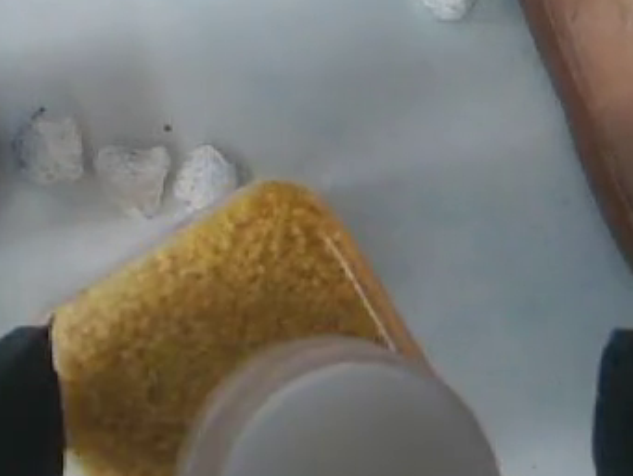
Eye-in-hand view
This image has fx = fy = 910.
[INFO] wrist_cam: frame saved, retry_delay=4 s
[request] What's the distance to the spot at pixel (130, 153) from the camera position? Report lengths in m. Leave out the unit.
[reply] 0.253
[request] I want to know how far the spot at pixel (539, 311) is from the spot at pixel (58, 23). Report lengths in m. Leave out the unit.
[reply] 0.169
[request] Distance from the yellow-grain jar at (288, 304) to the spot at pixel (93, 144)? Report lengths in m. Leave out the unit.
[reply] 0.142
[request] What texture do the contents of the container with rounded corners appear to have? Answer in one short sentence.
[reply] They look grainy and speckled.
[request] Along the viewing direction, how far away is the yellow-grain jar at (288, 304)? Report lengths in m. Leave out the unit.
[reply] 0.131
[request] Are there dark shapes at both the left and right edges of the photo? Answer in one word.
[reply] Yes
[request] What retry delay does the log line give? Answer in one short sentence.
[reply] The retry delay is 4 s.
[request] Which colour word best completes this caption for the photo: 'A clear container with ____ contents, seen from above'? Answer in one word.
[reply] Yellow
